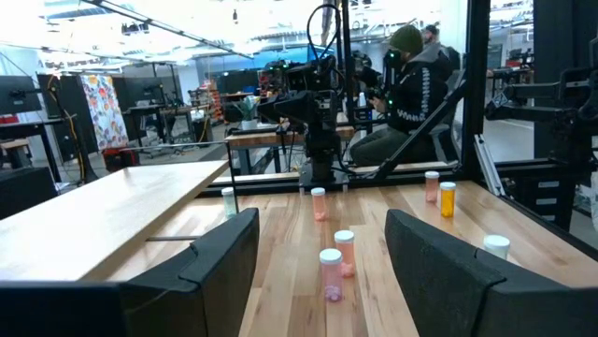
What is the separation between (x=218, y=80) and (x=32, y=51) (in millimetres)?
2533

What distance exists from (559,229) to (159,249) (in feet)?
2.224

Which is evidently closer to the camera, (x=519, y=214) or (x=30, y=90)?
(x=519, y=214)

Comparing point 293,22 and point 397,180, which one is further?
point 293,22

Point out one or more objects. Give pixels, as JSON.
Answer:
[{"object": "seated person", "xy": [411, 83]}]

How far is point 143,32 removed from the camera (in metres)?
4.262

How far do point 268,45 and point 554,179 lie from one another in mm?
4201

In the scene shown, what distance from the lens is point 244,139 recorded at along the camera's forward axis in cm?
174.5

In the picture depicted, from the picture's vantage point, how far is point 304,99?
1.991 ft

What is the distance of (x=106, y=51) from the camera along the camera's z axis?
4.270 meters

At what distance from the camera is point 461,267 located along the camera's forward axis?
0.067m

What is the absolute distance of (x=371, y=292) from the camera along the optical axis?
1.260ft

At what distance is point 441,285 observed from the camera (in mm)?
74

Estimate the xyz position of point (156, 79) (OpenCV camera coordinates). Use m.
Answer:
(-2.111, -1.344, 4.396)

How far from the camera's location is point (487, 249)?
0.356m

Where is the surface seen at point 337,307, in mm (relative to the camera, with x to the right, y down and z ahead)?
(44, 164, 364)

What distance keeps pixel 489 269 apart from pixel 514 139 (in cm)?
452.1

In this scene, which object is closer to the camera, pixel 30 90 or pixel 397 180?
pixel 397 180
